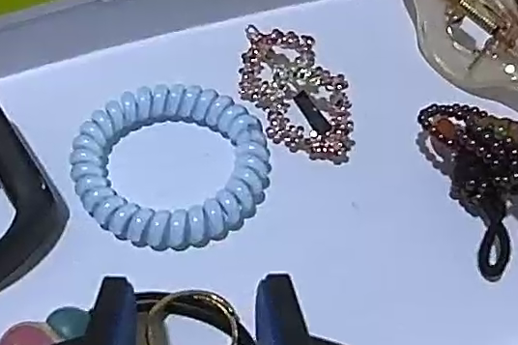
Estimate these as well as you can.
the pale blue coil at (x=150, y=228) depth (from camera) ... 15 cm
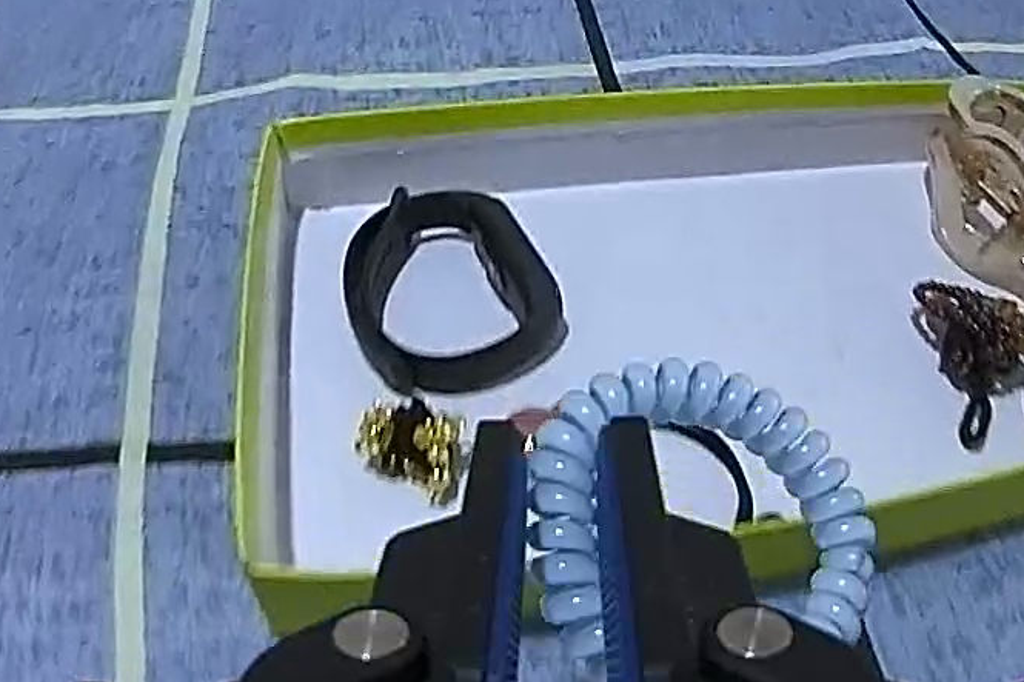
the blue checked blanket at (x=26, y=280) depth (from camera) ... 26 cm
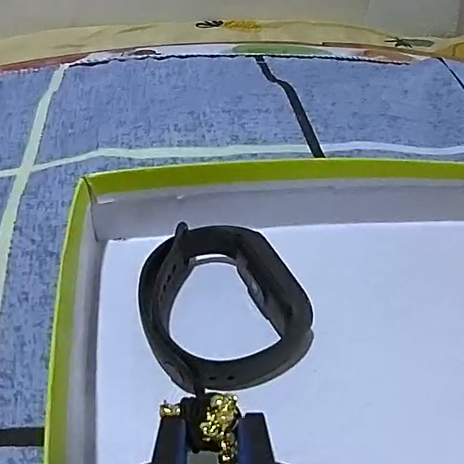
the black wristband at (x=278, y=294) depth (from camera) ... 16 cm
